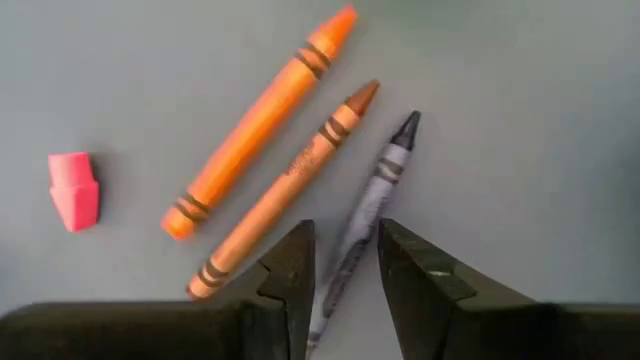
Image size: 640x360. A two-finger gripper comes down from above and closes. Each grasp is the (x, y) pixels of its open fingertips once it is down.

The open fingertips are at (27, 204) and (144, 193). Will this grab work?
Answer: Yes

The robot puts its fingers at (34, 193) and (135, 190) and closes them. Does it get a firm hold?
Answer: Yes

